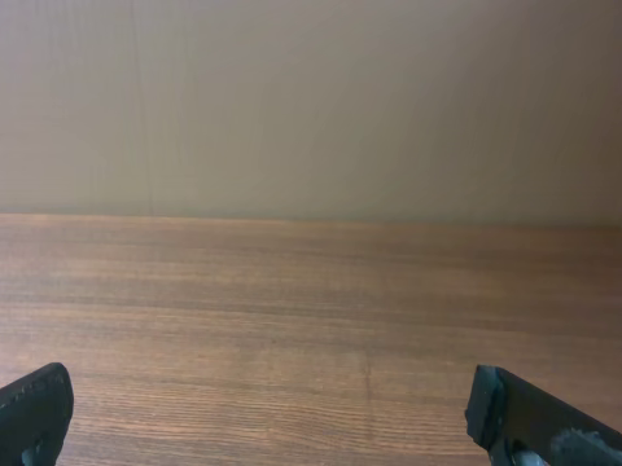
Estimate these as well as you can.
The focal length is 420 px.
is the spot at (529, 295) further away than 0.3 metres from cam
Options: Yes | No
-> Yes
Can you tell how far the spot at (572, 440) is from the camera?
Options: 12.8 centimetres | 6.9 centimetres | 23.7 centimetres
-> 6.9 centimetres
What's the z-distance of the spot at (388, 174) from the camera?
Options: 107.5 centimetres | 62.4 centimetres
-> 62.4 centimetres
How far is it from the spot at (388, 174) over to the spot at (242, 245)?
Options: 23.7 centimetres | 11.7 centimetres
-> 23.7 centimetres
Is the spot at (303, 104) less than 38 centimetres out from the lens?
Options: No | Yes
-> No
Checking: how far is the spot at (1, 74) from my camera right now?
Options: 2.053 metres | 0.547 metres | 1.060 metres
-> 0.547 metres
